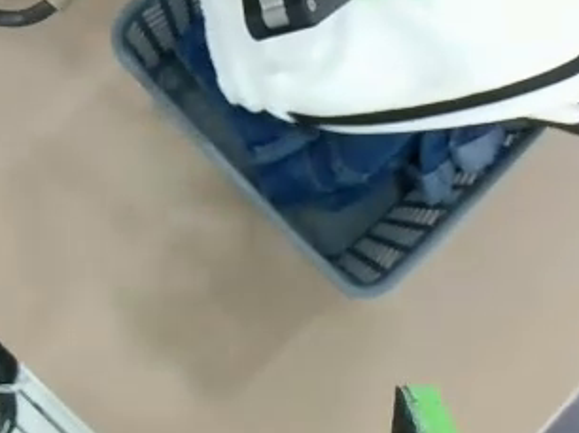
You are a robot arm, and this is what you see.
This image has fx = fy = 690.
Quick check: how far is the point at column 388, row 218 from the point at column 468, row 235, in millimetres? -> 76 millimetres
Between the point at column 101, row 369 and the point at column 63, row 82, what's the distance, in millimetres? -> 220 millimetres
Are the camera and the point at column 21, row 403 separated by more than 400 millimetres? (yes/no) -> yes
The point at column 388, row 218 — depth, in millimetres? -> 499 millimetres
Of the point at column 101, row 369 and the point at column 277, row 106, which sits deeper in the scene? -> the point at column 101, row 369
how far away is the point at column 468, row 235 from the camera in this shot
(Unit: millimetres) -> 530 millimetres
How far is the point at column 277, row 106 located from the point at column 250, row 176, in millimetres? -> 120 millimetres
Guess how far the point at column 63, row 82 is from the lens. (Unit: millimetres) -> 494 millimetres
